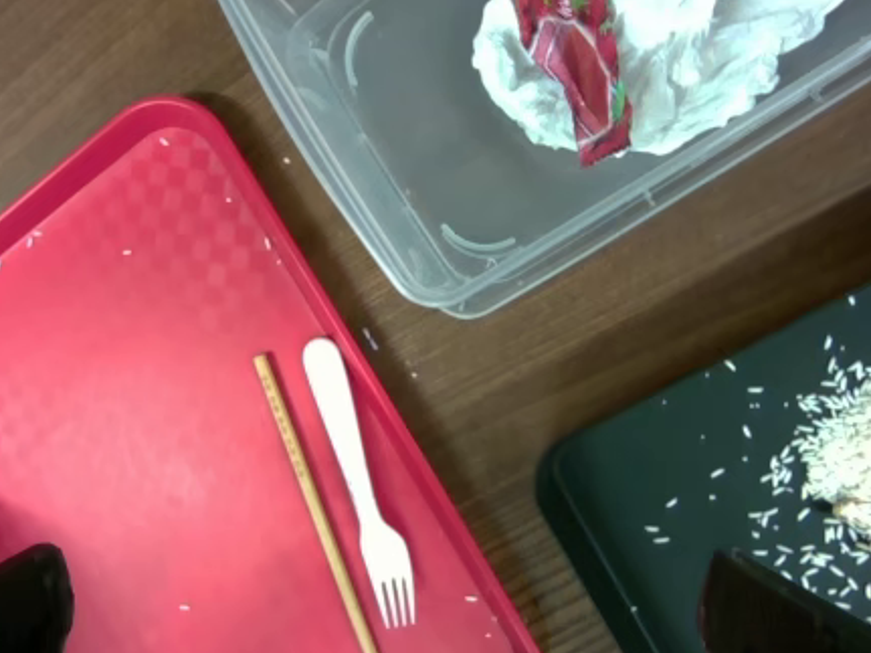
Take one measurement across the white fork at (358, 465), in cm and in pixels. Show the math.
Real size ≈ 16.5 cm
Opposite edges: (319, 338), (407, 624)
Apparent size = √((407 - 319)² + (624 - 338)²) = 299 px
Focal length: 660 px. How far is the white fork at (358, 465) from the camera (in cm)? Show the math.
Distance = focal length · real size / apparent size = 660 · 16.5 / 299 = 36.4 cm
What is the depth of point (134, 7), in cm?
39.2
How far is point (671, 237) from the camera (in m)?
0.326
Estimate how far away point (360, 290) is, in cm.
36.4
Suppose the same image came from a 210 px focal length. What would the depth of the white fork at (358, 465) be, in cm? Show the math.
Distance = focal length · real size / apparent size = 210 · 16.5 / 299 = 11.6 cm
